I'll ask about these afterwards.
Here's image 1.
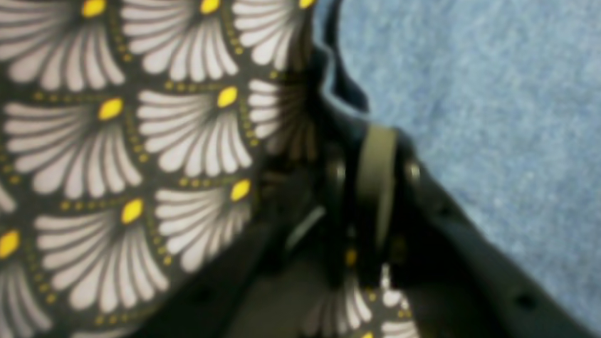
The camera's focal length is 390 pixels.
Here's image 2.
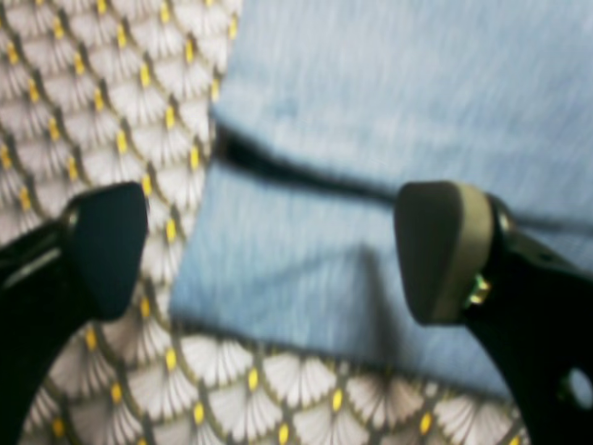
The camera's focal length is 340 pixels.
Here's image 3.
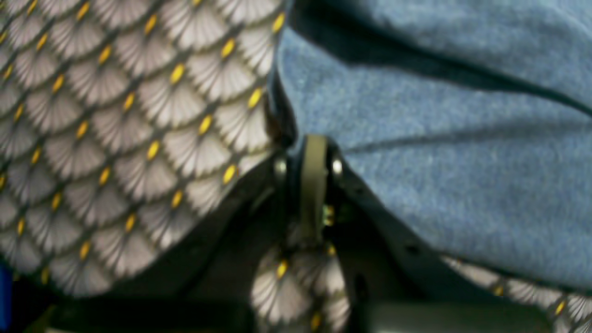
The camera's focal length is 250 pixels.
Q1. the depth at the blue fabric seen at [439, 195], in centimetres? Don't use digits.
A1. eleven centimetres

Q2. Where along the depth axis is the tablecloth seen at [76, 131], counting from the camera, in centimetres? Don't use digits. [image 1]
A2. eleven centimetres

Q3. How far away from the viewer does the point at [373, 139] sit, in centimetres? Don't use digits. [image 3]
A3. eleven centimetres

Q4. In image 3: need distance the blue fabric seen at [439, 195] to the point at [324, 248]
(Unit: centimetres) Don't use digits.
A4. six centimetres

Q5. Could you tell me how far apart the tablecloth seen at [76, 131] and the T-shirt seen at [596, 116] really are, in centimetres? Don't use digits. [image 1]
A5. eighteen centimetres

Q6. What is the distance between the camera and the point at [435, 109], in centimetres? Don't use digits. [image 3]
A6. eleven centimetres

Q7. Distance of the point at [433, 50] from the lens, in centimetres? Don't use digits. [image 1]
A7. thirteen centimetres

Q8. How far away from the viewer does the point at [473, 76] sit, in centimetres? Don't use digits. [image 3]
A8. eleven centimetres

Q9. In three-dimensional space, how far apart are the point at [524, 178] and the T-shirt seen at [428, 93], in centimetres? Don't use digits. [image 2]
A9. six centimetres

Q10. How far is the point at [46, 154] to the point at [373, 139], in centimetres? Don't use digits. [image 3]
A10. sixteen centimetres

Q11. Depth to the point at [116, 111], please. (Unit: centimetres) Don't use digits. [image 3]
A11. twelve centimetres

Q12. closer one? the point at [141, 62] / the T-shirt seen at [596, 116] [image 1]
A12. the point at [141, 62]

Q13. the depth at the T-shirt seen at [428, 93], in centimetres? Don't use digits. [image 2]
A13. eighteen centimetres

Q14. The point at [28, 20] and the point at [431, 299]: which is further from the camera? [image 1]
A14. the point at [28, 20]

